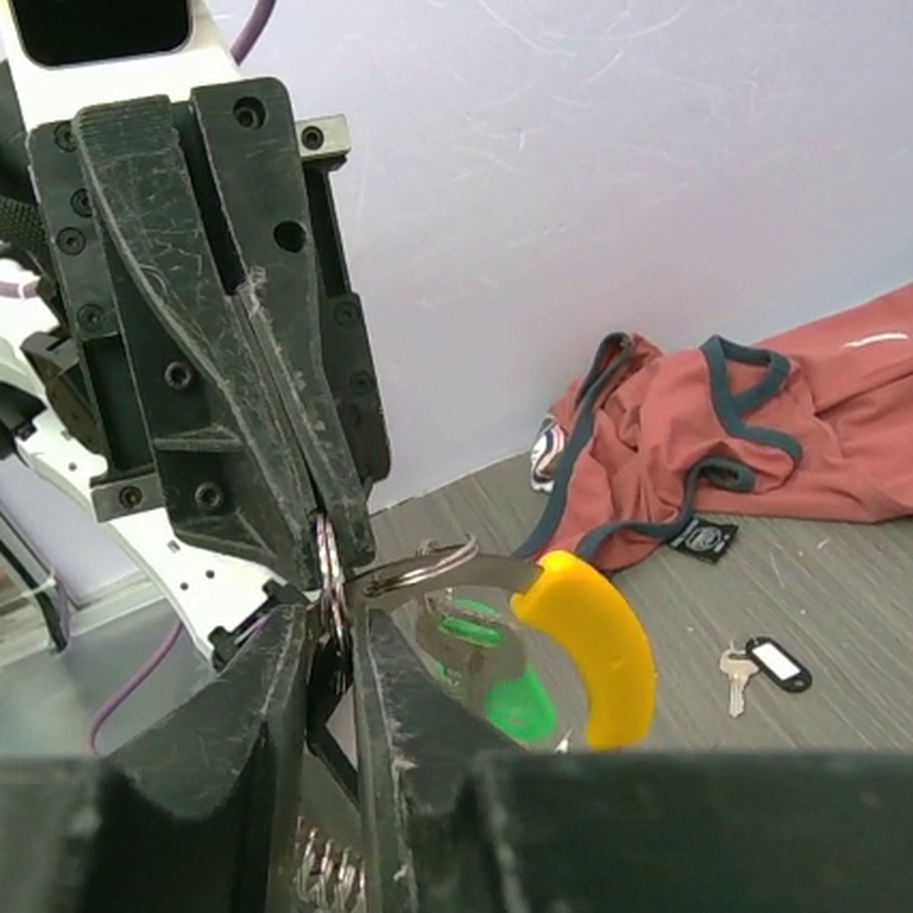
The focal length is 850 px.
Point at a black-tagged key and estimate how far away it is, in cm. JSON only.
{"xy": [764, 652], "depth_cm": 55.0}
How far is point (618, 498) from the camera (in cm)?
67.3
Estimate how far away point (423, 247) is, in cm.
73.9
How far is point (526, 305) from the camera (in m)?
0.79
